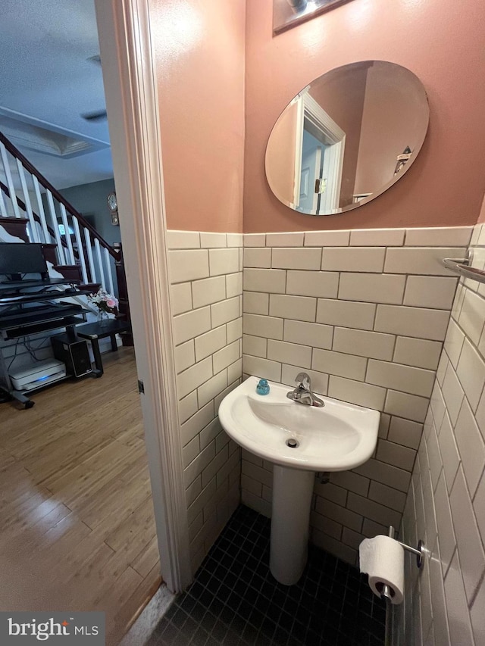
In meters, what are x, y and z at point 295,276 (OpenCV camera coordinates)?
(0.20, -0.18, 0.99)

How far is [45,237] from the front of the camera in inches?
111

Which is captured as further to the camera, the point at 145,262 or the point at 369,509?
the point at 369,509

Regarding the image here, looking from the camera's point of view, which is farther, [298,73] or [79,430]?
[79,430]

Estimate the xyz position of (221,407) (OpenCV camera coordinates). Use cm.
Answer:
(-8, 31, 95)

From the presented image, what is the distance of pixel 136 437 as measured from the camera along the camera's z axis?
1907 mm

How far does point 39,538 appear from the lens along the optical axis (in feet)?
4.17

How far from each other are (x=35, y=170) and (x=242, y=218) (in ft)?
9.04

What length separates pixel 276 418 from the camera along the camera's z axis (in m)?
1.04

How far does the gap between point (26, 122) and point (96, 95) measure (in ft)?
3.70

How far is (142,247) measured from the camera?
693mm

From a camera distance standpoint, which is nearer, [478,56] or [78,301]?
[478,56]

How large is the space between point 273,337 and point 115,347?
2.91 meters

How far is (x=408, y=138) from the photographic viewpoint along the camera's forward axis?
2.46 feet

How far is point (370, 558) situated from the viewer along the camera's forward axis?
630 mm

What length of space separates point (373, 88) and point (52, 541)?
224 cm

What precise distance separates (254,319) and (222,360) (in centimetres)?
22

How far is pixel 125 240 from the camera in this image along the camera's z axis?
72 cm

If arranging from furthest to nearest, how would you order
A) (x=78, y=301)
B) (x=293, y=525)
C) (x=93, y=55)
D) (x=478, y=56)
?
1. (x=78, y=301)
2. (x=93, y=55)
3. (x=293, y=525)
4. (x=478, y=56)

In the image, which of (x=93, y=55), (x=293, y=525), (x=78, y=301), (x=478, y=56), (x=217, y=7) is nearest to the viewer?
(x=478, y=56)

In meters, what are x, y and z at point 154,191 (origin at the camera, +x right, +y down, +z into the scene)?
(-0.23, -0.34, 0.67)

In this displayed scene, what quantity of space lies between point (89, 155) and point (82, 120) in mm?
1039

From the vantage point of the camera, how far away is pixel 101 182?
4906 mm
